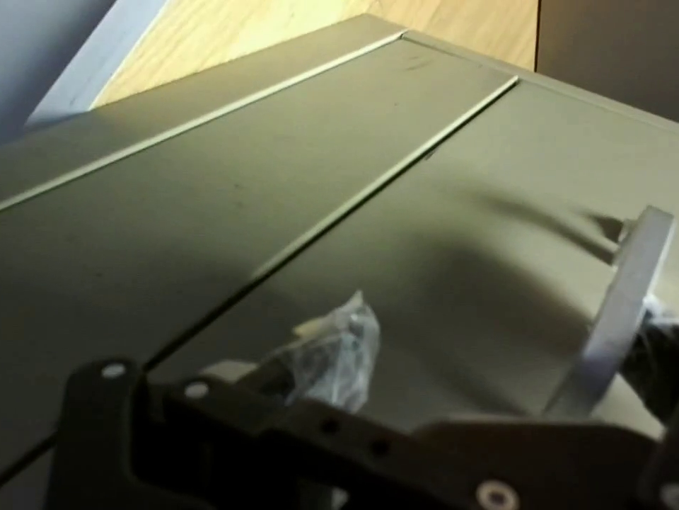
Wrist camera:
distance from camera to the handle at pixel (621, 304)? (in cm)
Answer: 14.4
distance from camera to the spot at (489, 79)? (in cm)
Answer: 30.8
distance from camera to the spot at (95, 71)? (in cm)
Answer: 23.7
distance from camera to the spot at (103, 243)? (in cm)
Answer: 17.5
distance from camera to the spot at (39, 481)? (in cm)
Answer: 11.8
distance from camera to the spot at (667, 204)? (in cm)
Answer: 22.7
